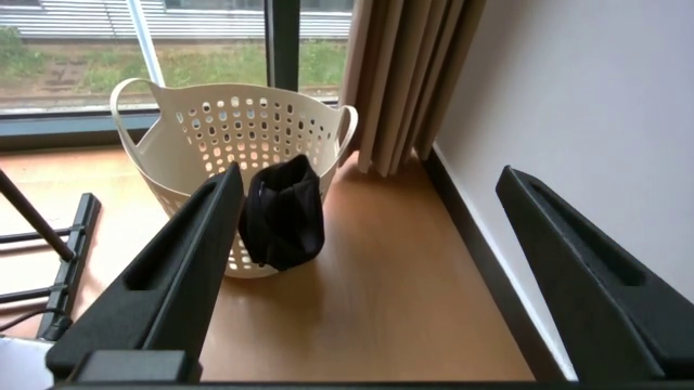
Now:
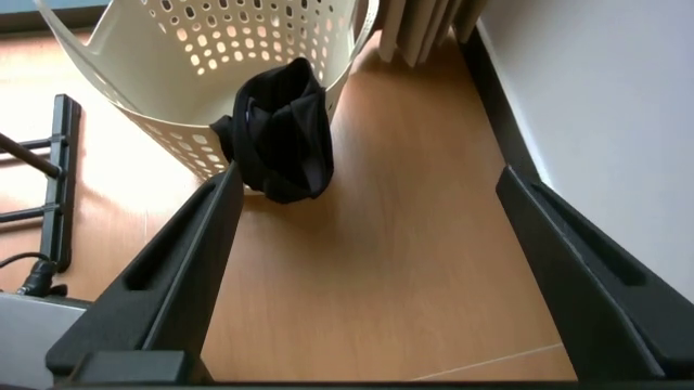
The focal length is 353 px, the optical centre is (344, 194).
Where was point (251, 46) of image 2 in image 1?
[254, 157]
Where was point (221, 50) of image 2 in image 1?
[232, 159]
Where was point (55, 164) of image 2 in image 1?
[71, 248]
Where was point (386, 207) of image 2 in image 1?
[368, 293]
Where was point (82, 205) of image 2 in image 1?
[85, 289]
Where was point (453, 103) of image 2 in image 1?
[421, 206]
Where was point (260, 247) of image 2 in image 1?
[251, 330]
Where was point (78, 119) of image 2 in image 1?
[97, 214]
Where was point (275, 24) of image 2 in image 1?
[277, 141]
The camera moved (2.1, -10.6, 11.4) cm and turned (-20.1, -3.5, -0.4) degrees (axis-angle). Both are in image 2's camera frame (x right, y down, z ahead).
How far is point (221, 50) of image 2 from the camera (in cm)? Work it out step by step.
Match in image 1: (232, 159)
Lens distortion: small
With the camera's turn undone = (232, 159) rotated by (20.1, 3.5, 0.4) degrees = (246, 25)
Shift in x = 246 - 221 = 25 px
Pixels from centre = 246 - 344 = -98 px
Depth = (focal length * move right - pixels from centre * move ahead) / shift = (353 * 2.1 - (-98) * 11.4) / 25 = (741.3 - (-1117.2)) / 25 = 1858.5 / 25 = 74.3 cm
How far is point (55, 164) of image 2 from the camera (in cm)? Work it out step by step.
Match in image 1: (71, 248)
Lens distortion: small
With the camera's turn undone = (71, 248) rotated by (20.1, 3.5, 0.4) degrees = (102, 121)
Shift in x = 102 - 55 = 47 px
Pixels from centre = 102 - 344 = -242 px
Depth = (focal length * move right - pixels from centre * move ahead) / shift = (353 * 2.1 - (-242) * 11.4) / 47 = (741.3 - (-2758.8)) / 47 = 3500.1 / 47 = 74.5 cm
